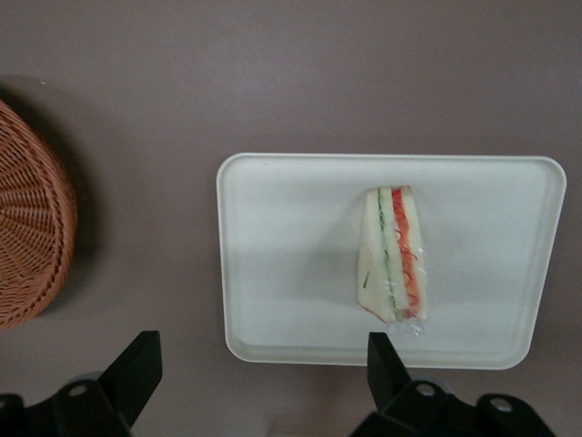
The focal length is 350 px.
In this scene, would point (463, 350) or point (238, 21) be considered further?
point (463, 350)

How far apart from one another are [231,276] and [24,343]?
0.310m

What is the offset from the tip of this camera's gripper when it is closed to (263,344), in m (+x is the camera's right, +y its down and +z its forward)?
(-0.027, 0.105, 0.294)

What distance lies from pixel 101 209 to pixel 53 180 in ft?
0.246

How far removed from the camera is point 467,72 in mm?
356

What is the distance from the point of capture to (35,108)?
0.388 m

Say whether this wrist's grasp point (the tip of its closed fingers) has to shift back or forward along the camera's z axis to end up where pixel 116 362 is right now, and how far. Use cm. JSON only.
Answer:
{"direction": "back", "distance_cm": 4.4}

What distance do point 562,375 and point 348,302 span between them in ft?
0.958

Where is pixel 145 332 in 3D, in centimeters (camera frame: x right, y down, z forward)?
(-6.0, 4.4, 14.3)

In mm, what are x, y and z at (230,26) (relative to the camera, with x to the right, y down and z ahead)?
(-64, -199, 356)

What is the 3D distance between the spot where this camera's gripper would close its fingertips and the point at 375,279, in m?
0.212

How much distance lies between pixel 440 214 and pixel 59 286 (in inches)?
17.04

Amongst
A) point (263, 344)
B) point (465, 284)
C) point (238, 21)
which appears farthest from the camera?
point (263, 344)

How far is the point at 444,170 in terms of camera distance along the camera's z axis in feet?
1.260

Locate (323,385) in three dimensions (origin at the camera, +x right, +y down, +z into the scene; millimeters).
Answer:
(40, 218, 473)

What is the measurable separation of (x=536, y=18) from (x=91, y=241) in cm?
53.8

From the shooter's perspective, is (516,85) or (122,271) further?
(122,271)

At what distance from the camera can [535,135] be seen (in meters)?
0.369

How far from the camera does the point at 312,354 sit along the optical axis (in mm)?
456

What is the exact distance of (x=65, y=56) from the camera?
1.222ft

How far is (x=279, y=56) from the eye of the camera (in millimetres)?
362

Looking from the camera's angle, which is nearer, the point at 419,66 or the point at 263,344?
the point at 419,66

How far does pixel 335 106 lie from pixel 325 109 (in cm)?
1.1

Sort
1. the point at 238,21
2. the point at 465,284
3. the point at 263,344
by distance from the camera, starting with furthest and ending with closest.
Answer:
1. the point at 263,344
2. the point at 465,284
3. the point at 238,21

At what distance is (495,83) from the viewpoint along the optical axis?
0.357m

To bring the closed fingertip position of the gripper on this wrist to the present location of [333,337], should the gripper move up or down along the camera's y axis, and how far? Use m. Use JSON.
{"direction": "down", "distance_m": 0.093}

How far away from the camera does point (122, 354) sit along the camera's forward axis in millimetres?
125
